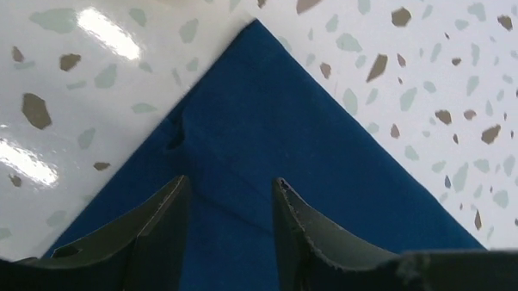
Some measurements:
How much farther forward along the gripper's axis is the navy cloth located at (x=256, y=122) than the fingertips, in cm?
That'd be 7.3 cm.
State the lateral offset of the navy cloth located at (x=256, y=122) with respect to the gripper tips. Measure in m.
For the navy cloth located at (x=256, y=122): 0.014 m right.
